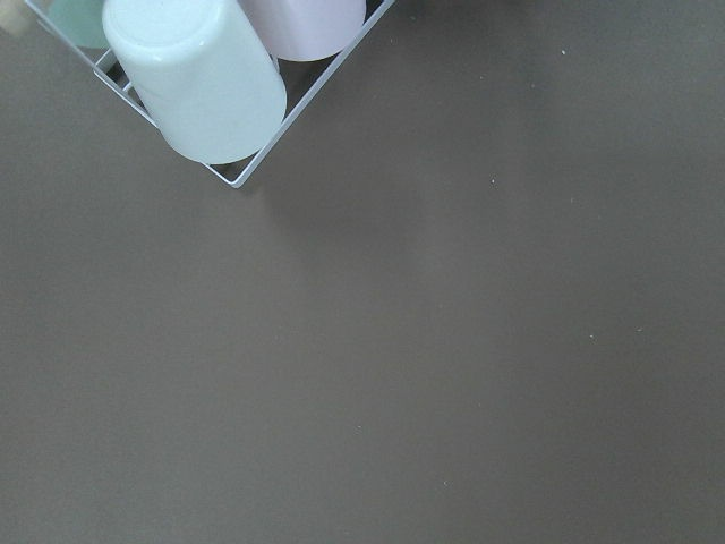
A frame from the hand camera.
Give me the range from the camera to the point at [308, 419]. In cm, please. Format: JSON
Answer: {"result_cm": 37.8}
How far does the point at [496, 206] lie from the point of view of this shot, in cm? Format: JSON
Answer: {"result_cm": 38.5}
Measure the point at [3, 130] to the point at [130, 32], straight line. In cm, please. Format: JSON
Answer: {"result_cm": 22.9}
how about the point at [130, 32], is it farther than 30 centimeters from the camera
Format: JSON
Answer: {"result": false}
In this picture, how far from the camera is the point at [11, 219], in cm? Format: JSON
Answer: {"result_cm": 38.1}
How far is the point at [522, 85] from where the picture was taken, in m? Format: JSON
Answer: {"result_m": 0.388}
